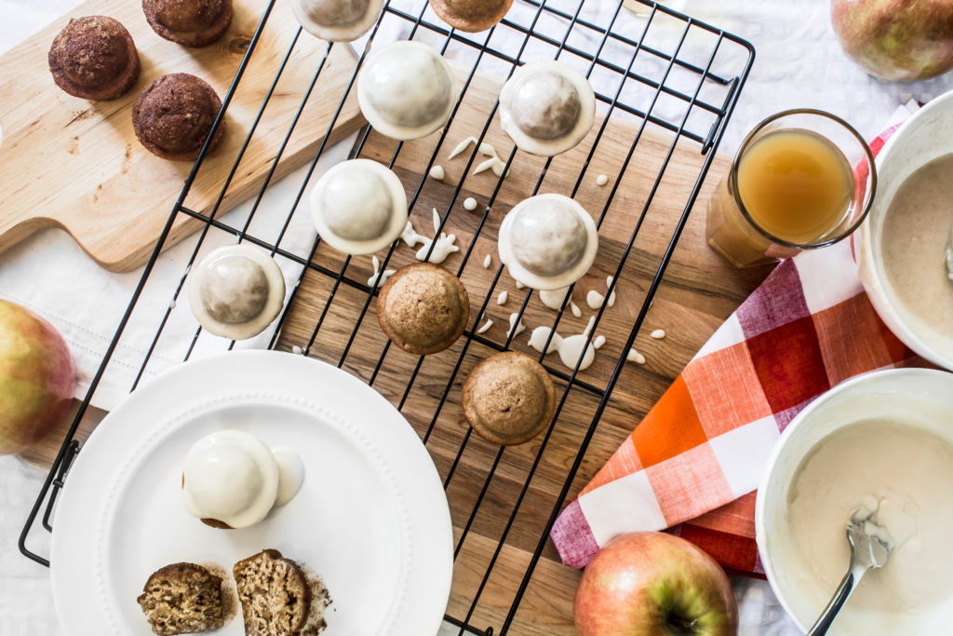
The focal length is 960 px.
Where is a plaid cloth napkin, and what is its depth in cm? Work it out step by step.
Location: (737, 409)
Edge pixels: (584, 565), (916, 108)
Size in pixels = √((916 − 584)² + (565 − 108)²) = 565 px
True size ≈ 29.2 cm
Depth = focal length × true size ÷ size in pixels = 960 × 29.2 ÷ 565 = 49.6 cm
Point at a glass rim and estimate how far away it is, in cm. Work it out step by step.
Location: (766, 232)
Edge pixels: (731, 163), (875, 194)
Size in pixels = √((875 − 731)² + (194 − 163)²) = 147 px
True size ≈ 6.9 cm
Depth = focal length × true size ÷ size in pixels = 960 × 6.9 ÷ 147 = 45.1 cm
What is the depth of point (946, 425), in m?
0.485
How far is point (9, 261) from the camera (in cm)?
53.0
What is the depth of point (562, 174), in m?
0.511
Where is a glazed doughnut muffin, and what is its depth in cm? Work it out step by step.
Location: (547, 108)
Edge pixels: (500, 118), (595, 97)
Size in pixels = √((595 − 500)² + (118 − 97)²) = 97 px
True size ≈ 4.7 cm
Depth = focal length × true size ÷ size in pixels = 960 × 4.7 ÷ 97 = 46.5 cm
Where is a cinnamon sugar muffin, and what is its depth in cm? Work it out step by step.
Location: (509, 399)
Edge pixels: (466, 418), (552, 380)
Size in pixels = √((552 − 466)² + (418 − 380)²) = 94 px
True size ≈ 4.5 cm
Depth = focal length × true size ÷ size in pixels = 960 × 4.5 ÷ 94 = 46.0 cm
